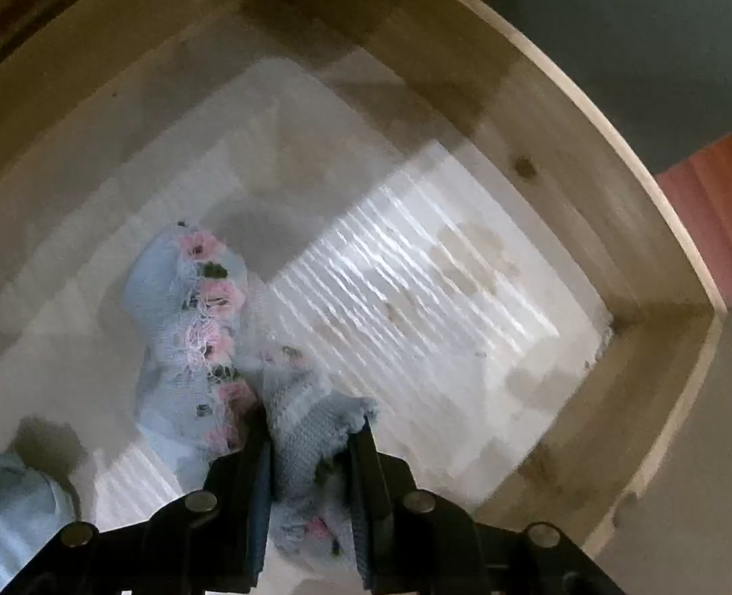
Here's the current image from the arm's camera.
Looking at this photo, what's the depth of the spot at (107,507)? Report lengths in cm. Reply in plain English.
I'd estimate 14 cm.

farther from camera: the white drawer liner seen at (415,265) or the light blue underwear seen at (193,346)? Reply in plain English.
I'd go with the white drawer liner.

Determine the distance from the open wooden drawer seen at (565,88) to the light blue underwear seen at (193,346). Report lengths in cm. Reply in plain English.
Estimated: 18 cm.

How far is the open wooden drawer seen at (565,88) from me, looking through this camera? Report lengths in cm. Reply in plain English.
Close to 15 cm.

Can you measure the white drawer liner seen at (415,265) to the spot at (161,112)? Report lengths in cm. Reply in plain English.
Roughly 14 cm in a straight line.

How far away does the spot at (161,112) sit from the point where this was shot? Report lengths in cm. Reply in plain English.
That's 17 cm.

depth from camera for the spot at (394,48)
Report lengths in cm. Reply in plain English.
Estimated at 19 cm.

